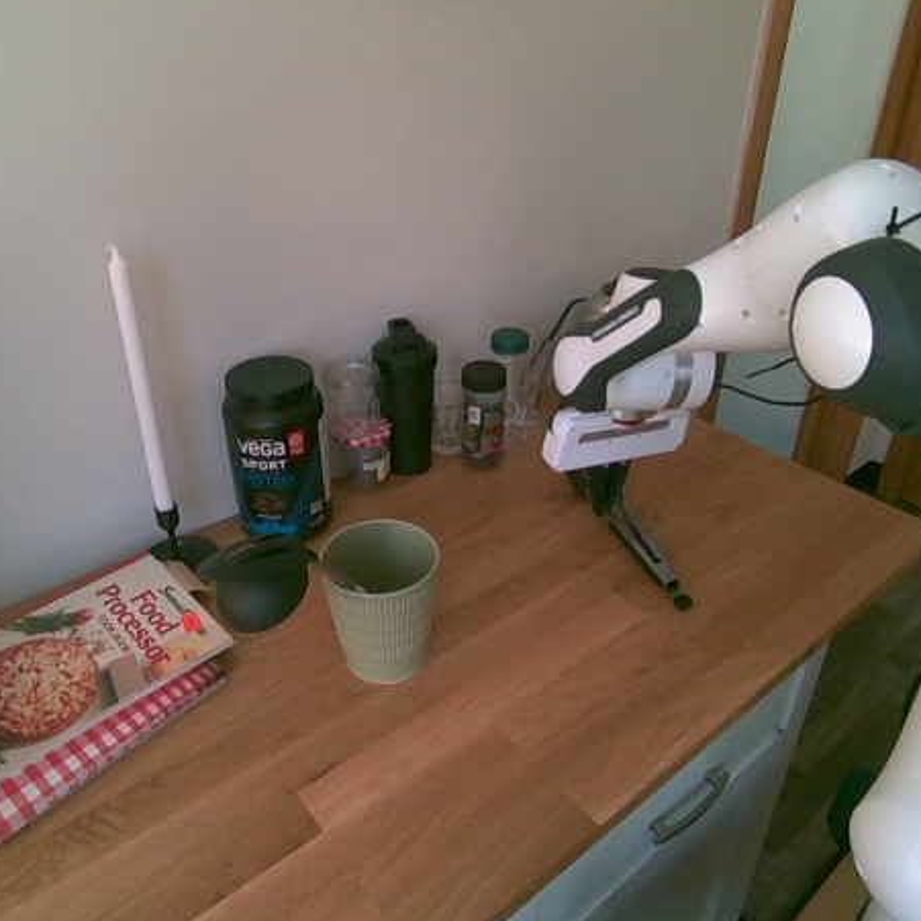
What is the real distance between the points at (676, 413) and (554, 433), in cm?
16.1
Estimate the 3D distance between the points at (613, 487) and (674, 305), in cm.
42.7
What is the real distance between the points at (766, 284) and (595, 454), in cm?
43.1
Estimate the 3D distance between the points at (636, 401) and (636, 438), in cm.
18.6
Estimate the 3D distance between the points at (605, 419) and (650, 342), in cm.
28.0
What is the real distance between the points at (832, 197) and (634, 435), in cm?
50.3
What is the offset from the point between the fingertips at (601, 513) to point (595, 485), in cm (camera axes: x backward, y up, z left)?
2.8, 4.1, 1.5
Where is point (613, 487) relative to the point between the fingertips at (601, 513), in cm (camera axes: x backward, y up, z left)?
3.5, 3.9, -0.8
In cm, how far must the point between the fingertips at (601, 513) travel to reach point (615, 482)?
5.9
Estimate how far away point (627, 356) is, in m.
0.754
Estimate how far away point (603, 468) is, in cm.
104.4
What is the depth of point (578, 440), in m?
0.996
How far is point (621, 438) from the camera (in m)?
1.017
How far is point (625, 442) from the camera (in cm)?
102.3
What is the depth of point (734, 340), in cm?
67.1
